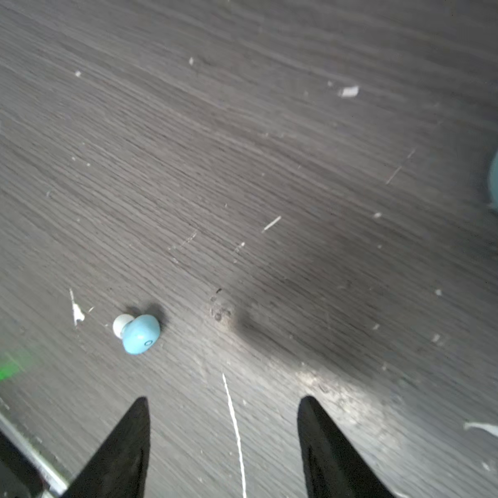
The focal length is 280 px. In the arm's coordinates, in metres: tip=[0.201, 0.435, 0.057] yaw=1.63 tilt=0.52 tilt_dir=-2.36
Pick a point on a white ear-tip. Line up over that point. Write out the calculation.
White ear-tip: at (123, 318)
Going straight down, the gripper lands at: (261, 359)
Gap right in the picture ≈ -0.071 m
Gap up in the picture ≈ 0.013 m
Picture right, in the arm's axes = (cos(yaw), sin(yaw)) = (cos(1.63), sin(1.63)) = (-0.059, 0.998)
Picture up, in the arm's axes = (-sin(yaw), cos(yaw)) = (-0.998, -0.059)
Move = gap right × picture right + gap up × picture up = -0.071 × (-0.059, 0.998) + 0.013 × (-0.998, -0.059) = (-0.009, -0.072) m
New position = tip + move = (0.201, 0.435) + (-0.009, -0.072) = (0.192, 0.363) m
Distance to move = √((-0.009)² + (-0.072)²) = 0.073 m
Lined up to begin with (within 0.02 m)? 0.073 ≥ 0.02, so no
